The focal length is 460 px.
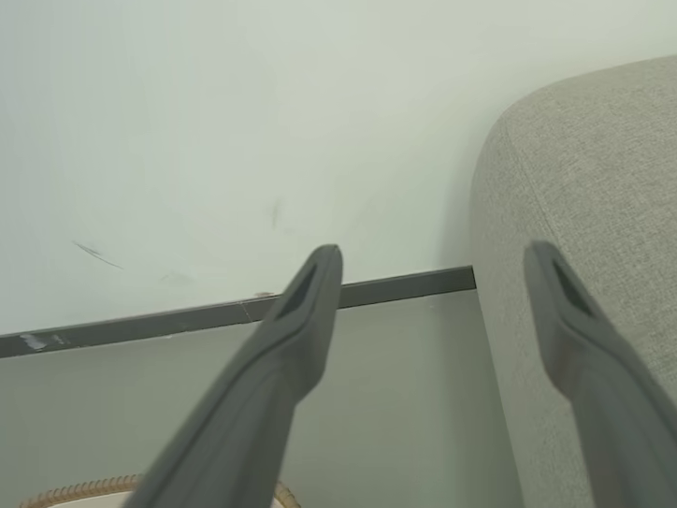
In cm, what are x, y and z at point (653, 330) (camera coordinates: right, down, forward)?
(13.3, 3.3, 17.8)

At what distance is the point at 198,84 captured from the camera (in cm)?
48.8

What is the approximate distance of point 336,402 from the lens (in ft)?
1.923

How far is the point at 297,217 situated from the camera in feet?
1.945

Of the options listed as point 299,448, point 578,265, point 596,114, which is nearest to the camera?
point 578,265

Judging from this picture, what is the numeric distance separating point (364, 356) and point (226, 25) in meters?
0.422

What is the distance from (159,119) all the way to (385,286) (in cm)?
35.3

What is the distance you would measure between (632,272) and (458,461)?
36.4cm

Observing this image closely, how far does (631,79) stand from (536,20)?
13.0 centimetres

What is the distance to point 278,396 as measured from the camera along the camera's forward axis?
78mm

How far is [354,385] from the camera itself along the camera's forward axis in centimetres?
59.7

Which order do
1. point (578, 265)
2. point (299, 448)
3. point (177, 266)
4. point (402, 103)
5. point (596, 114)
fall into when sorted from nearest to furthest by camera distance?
point (578, 265)
point (596, 114)
point (402, 103)
point (299, 448)
point (177, 266)

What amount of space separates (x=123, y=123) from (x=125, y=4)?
0.127m

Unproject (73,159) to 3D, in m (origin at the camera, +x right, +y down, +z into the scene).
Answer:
(-0.299, -0.108, 0.564)

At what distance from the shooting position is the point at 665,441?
0.180 ft

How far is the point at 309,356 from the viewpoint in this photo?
0.086m

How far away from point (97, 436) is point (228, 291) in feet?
0.803

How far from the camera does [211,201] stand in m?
0.588

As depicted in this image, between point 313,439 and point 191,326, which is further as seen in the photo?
point 191,326

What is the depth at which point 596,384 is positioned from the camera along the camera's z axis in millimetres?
66

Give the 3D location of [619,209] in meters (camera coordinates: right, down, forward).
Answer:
(0.150, -0.024, 0.225)

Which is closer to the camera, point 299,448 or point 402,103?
point 402,103

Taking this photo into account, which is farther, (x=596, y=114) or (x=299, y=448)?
(x=299, y=448)
